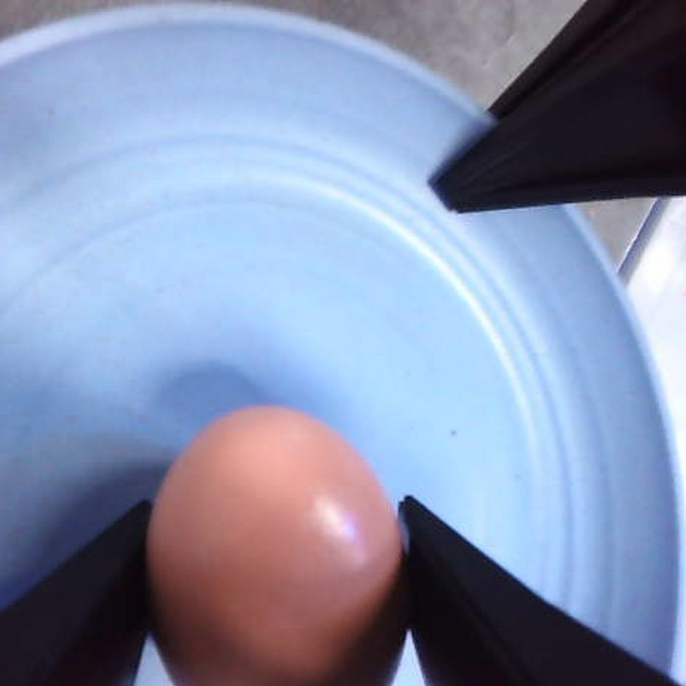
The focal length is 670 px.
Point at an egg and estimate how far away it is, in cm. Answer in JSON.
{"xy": [276, 547], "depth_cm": 10.3}
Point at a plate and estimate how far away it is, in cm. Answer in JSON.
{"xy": [138, 222], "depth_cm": 14.0}
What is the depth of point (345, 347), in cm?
16.0
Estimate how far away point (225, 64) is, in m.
0.136
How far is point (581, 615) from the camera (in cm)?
16.4
